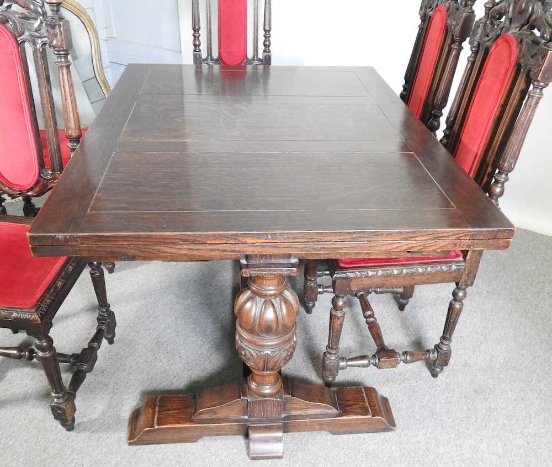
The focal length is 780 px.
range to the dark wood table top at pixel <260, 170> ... 170 centimetres.
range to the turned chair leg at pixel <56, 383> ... 181 centimetres.
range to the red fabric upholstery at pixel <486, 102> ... 186 centimetres.
